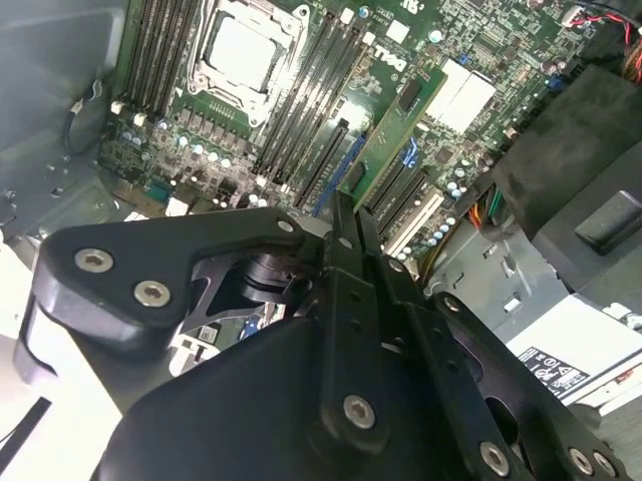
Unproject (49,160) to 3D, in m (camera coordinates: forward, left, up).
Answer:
(0.302, 0.207, 0.059)

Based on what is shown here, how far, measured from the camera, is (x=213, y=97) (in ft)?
1.084

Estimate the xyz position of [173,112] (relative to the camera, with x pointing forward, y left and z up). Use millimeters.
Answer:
(342, 127, 108)

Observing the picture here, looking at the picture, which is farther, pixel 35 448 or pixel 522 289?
pixel 35 448

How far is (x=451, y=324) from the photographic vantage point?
115mm

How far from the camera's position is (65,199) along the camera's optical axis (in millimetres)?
298

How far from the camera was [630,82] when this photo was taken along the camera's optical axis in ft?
0.737

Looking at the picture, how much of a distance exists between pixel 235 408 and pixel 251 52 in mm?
293

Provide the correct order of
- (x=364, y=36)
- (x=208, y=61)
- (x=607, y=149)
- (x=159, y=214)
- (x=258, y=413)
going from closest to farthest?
1. (x=258, y=413)
2. (x=607, y=149)
3. (x=364, y=36)
4. (x=208, y=61)
5. (x=159, y=214)

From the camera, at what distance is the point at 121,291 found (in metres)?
0.072

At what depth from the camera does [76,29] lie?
0.259 metres

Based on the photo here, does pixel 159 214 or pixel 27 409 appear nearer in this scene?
pixel 159 214

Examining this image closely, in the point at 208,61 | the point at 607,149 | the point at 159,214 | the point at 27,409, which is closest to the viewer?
the point at 607,149

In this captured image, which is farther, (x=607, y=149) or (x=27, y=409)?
(x=27, y=409)

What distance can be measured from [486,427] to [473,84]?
0.283 metres

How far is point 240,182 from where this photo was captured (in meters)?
0.375

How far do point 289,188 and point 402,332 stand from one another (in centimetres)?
28.3

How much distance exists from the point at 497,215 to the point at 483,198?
1.09 inches

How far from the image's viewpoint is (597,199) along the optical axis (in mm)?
214

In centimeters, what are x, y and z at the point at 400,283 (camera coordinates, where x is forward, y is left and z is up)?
(12.3, -2.5, -1.4)

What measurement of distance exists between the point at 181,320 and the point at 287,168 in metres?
0.296

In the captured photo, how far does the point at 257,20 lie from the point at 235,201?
0.529 ft

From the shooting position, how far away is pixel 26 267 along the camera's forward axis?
26.0cm
